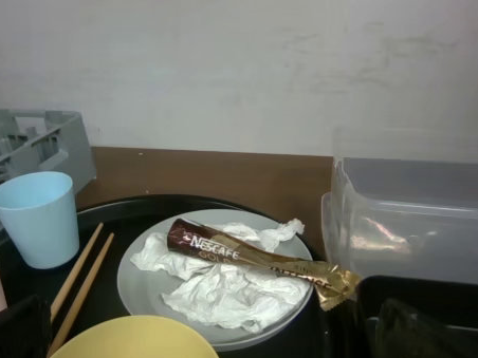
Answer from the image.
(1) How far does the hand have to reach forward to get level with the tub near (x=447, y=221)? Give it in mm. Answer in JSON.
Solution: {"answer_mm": 159}
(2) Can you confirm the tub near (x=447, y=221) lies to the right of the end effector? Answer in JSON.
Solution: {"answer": true}
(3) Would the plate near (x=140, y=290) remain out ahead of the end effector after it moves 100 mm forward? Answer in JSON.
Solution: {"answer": true}
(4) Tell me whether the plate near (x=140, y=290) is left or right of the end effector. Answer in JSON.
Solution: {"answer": "left"}
